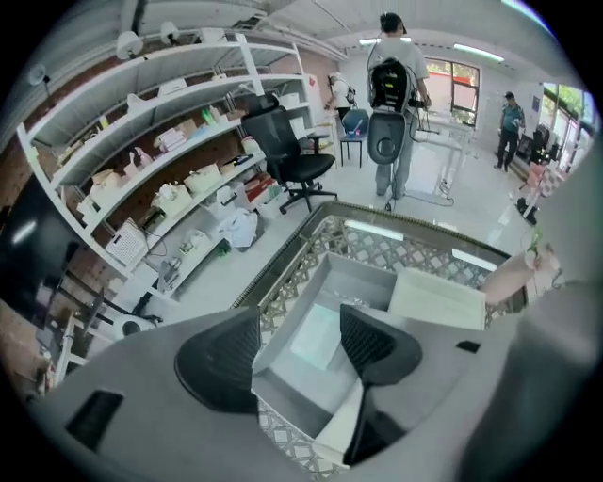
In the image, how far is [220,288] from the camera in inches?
45.11

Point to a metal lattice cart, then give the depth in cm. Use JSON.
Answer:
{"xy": [377, 247], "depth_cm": 31.7}

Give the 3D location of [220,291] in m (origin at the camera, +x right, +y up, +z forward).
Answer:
(-0.701, -0.462, 1.127)

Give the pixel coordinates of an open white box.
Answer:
[364,282]

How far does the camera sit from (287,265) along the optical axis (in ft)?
1.158

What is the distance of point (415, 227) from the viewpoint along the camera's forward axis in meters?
0.306

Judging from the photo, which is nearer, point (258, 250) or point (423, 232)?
point (423, 232)

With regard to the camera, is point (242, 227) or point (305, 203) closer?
point (242, 227)

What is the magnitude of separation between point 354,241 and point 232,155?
6.926ft

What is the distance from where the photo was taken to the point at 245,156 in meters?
1.422

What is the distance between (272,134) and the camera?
115.1cm

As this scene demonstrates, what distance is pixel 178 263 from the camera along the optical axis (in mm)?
1151

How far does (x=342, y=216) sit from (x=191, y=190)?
4.810 feet

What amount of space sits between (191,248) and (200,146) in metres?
1.242

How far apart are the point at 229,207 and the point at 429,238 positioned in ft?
4.792

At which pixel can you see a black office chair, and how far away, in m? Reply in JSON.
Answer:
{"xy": [292, 156], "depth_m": 1.371}

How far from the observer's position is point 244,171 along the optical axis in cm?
192.2

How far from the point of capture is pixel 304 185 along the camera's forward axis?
4.817 ft

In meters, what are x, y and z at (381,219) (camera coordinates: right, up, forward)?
(0.219, 0.053, 0.353)
